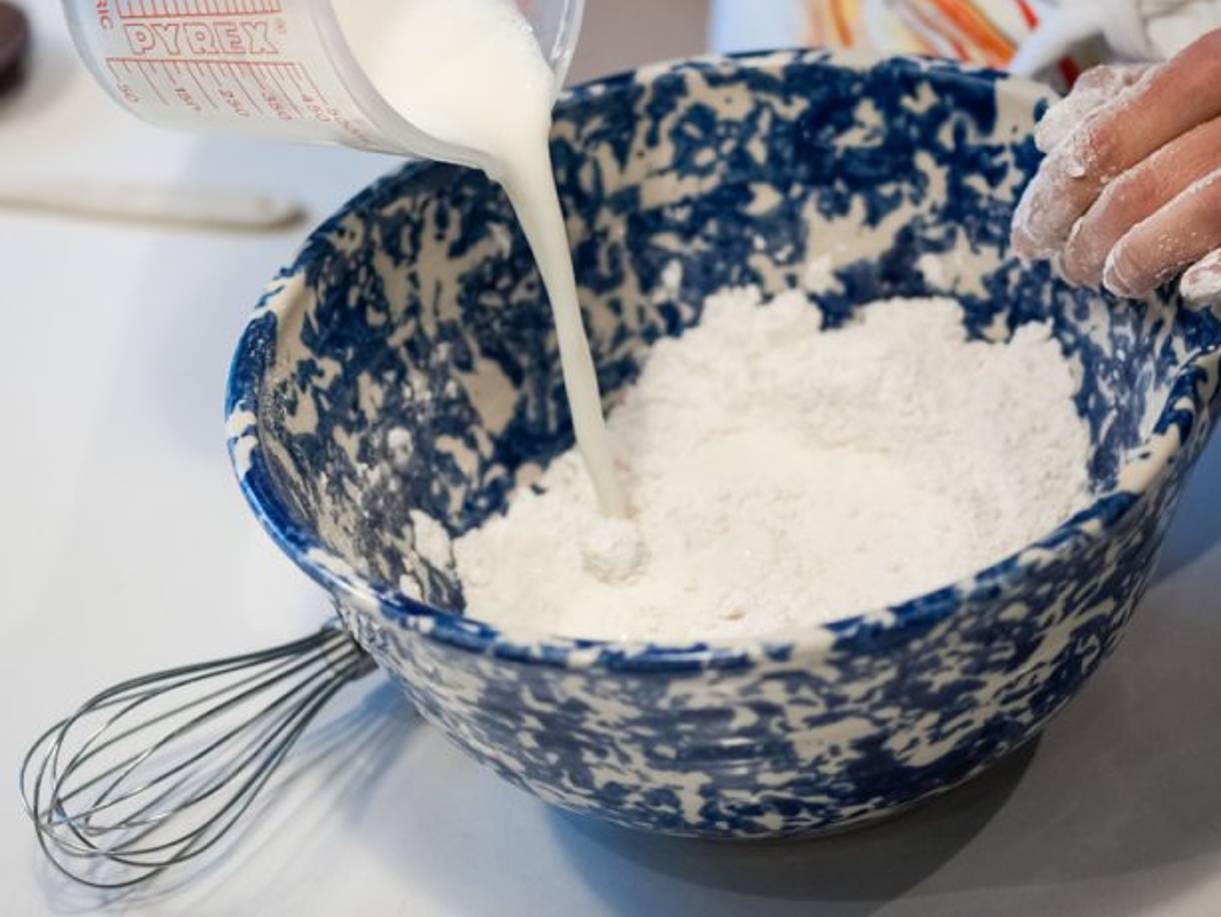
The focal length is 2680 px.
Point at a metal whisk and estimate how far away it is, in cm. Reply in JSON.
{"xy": [175, 756], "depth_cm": 71.8}
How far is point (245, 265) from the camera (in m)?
0.889
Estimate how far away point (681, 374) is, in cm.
79.6
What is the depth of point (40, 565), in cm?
77.6
